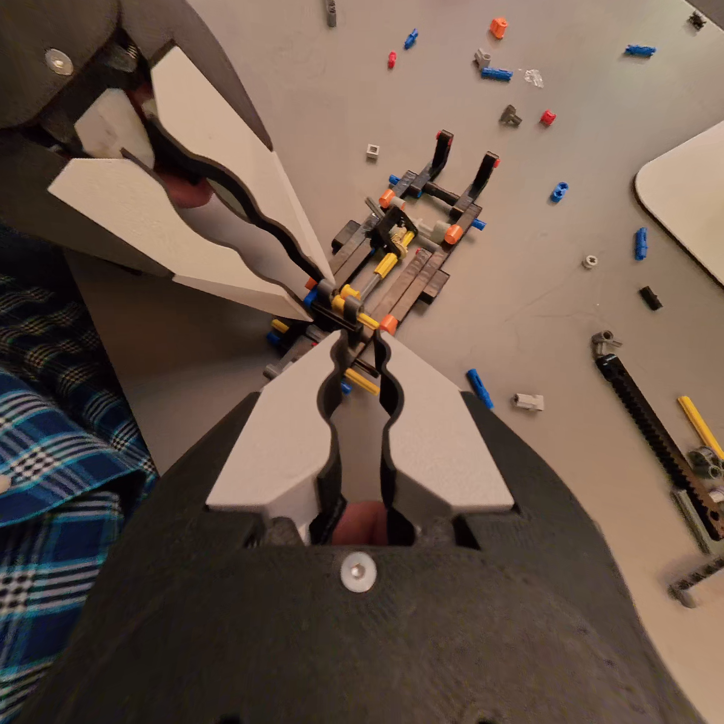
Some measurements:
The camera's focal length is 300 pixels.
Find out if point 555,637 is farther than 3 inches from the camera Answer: Nope
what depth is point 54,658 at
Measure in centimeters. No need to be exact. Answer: About 8 centimeters from the camera.
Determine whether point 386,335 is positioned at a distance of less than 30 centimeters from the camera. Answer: Yep
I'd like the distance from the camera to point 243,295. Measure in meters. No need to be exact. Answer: I'd estimate 0.14 meters.
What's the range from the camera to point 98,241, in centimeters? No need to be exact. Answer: The camera is 11 centimeters from point 98,241.
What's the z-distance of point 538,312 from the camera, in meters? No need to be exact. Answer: Somewhere near 0.19 meters.
